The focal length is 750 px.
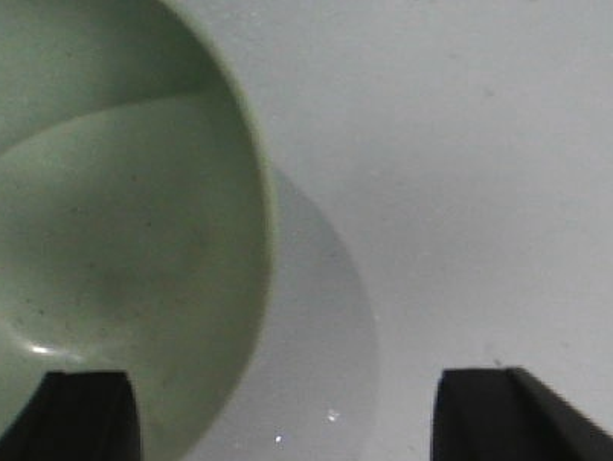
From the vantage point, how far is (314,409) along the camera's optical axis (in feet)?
0.740

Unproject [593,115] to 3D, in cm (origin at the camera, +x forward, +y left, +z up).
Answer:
(22.5, -8.4, 3.4)

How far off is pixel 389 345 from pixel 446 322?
18 mm

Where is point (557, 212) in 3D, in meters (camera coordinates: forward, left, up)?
(0.224, -0.073, 0.005)

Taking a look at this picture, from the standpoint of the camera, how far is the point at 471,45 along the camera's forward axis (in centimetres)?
22.8

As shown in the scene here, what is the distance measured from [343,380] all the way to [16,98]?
0.129m

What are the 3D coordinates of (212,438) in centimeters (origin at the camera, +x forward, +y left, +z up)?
(22.7, 2.8, -6.3)

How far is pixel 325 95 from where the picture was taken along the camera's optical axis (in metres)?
0.229

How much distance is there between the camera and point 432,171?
0.227 meters

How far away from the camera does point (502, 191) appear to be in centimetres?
22.5

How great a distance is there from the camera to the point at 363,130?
228 millimetres

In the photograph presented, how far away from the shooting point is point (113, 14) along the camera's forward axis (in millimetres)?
197

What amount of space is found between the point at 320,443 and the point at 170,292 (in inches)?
2.51

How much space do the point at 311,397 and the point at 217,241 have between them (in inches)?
2.16

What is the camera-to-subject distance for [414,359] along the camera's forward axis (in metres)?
0.225

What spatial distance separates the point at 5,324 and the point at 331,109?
11.9cm

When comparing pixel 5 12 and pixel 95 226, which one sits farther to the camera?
pixel 95 226

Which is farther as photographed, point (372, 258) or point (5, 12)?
point (372, 258)

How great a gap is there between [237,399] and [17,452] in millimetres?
140

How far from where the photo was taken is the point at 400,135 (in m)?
0.228

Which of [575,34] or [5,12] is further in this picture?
[575,34]
